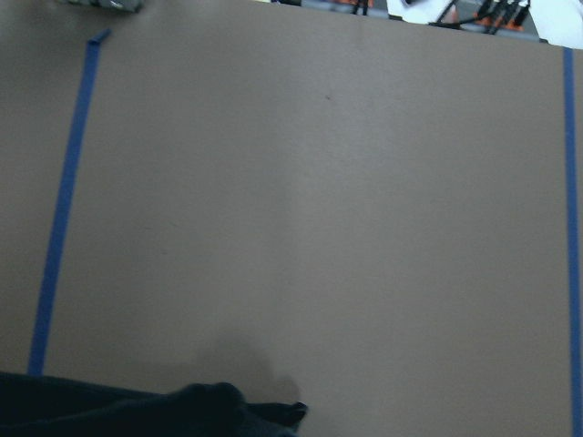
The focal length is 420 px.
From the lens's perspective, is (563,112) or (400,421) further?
(563,112)

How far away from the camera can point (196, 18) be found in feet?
1.111

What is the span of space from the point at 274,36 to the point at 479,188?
0.687 ft

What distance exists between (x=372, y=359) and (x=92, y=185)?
24.0 centimetres

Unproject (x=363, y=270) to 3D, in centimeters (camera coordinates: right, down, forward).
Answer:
(5.4, 4.1, 32.1)

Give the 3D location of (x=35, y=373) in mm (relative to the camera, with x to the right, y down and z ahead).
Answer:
(-170, 104, 278)

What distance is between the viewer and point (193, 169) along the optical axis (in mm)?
317

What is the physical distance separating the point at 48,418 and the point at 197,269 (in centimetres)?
13.1

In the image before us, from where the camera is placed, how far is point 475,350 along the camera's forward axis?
0.321 meters

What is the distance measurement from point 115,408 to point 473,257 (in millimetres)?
280

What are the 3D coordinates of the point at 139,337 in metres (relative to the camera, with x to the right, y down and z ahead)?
(-0.106, 0.083, 0.291)

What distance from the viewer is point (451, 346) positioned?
319 millimetres

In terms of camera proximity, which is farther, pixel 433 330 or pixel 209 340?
pixel 433 330

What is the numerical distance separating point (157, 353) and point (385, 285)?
173mm

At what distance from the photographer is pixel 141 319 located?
29.3 cm

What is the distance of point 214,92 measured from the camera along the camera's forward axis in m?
0.330

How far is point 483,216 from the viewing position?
0.342m

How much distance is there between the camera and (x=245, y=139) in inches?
12.86

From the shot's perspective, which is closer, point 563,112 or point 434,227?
point 434,227

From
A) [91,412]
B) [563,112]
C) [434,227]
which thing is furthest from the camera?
[563,112]

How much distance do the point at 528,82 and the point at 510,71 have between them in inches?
0.74

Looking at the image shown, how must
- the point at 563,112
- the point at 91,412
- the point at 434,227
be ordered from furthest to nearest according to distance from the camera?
the point at 563,112, the point at 434,227, the point at 91,412

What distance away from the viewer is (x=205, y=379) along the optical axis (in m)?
0.292
